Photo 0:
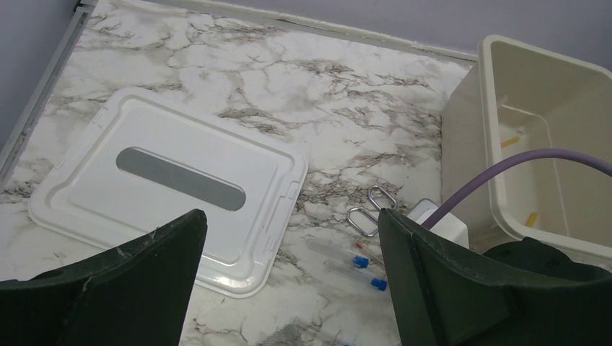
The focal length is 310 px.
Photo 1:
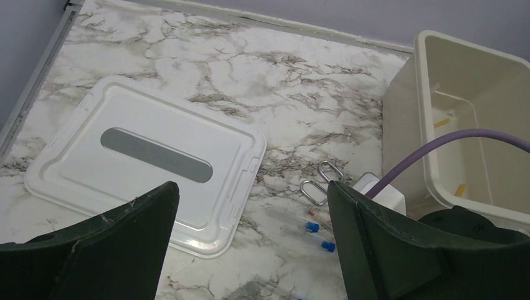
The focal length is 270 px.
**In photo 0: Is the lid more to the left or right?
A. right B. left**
B. left

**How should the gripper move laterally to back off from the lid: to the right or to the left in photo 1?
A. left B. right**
B. right

